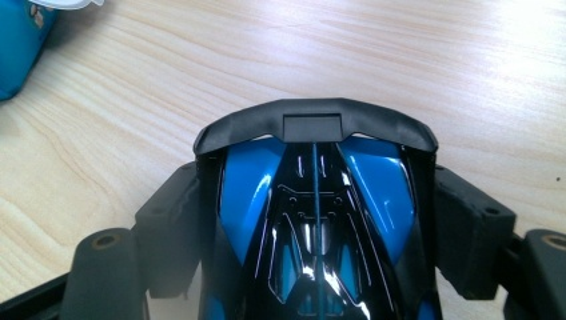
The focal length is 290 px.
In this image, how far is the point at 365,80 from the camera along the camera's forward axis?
6.42 inches

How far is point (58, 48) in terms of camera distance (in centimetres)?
21.0

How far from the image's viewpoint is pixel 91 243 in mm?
61

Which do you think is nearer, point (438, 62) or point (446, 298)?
point (446, 298)

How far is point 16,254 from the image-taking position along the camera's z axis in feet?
0.420

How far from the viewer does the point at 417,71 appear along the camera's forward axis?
6.43 inches

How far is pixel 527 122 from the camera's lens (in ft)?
0.456

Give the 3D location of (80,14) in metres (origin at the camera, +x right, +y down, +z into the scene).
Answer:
(-0.163, -0.118, 0.232)

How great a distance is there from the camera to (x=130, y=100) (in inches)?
6.82

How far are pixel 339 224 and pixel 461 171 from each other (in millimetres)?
85

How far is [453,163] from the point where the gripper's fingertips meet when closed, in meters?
0.071

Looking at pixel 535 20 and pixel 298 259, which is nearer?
pixel 298 259

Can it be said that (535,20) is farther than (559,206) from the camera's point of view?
Yes

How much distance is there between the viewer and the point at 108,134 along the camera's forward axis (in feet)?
0.527

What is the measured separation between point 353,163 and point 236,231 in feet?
0.116

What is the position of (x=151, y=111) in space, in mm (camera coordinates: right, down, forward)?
(-75, -28, 167)

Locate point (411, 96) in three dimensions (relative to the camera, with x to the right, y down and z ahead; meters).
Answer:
(0.069, -0.034, 0.154)

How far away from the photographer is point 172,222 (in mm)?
67

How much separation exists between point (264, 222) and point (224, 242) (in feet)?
0.039

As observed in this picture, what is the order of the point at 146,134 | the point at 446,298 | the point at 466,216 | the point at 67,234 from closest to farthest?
the point at 466,216
the point at 446,298
the point at 67,234
the point at 146,134

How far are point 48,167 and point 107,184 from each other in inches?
1.53

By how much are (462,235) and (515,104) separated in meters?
0.115

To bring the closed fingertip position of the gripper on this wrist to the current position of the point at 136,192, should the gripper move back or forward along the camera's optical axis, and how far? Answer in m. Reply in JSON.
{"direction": "forward", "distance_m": 0.027}

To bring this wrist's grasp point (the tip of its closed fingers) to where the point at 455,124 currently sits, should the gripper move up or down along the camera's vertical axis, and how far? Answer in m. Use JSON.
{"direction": "up", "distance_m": 0.024}

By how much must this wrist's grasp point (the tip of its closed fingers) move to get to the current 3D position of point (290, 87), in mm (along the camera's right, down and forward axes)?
(-4, -48, 54)

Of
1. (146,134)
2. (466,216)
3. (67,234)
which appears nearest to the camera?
(466,216)

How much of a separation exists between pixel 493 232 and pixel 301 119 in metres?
0.051
